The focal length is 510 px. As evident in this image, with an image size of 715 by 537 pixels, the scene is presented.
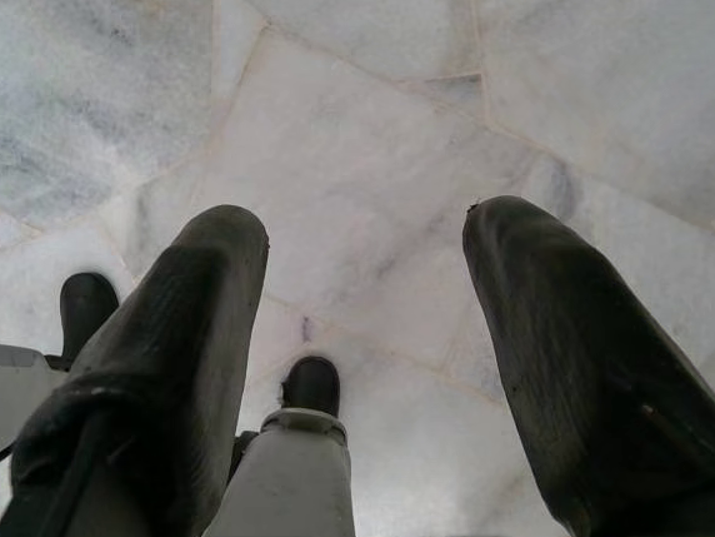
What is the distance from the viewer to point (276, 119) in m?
0.628

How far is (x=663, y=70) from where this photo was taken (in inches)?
25.74

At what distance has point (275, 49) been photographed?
62.6cm

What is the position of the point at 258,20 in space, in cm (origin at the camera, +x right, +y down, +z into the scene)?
(-12.5, -31.0, 62.4)

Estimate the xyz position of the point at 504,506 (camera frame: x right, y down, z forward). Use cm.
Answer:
(18.9, 30.6, 64.3)

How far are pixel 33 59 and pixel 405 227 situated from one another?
0.511 m

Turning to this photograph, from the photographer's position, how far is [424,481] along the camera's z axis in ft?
2.103

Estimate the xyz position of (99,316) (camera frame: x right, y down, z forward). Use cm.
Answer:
(-31.4, 5.8, 60.2)

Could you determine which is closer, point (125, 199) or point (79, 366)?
point (79, 366)

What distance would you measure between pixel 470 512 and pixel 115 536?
665mm

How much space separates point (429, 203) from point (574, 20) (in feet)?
0.993

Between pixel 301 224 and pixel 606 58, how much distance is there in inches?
17.65

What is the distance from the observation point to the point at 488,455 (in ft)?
2.103

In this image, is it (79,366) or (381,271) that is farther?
(381,271)

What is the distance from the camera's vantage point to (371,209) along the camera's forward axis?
0.635m

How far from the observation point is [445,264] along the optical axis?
638 millimetres

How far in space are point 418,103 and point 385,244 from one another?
183 millimetres

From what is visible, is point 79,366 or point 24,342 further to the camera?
point 24,342

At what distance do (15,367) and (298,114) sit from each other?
1.357ft

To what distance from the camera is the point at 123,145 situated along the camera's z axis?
0.623m

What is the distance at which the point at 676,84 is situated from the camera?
655mm
